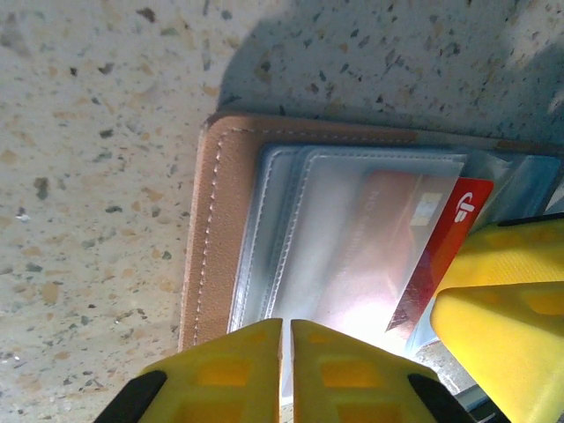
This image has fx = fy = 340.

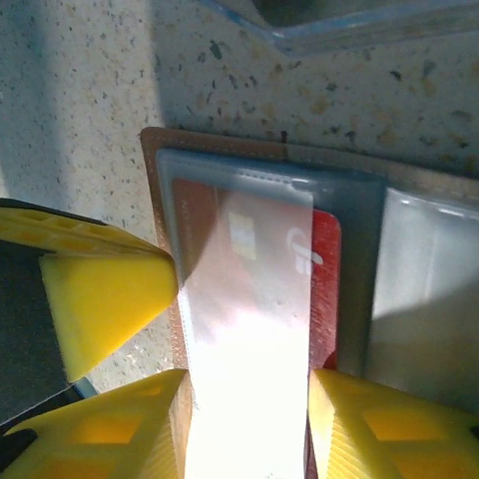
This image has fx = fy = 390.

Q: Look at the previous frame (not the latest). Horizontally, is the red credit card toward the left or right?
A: Right
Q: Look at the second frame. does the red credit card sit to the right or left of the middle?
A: Right
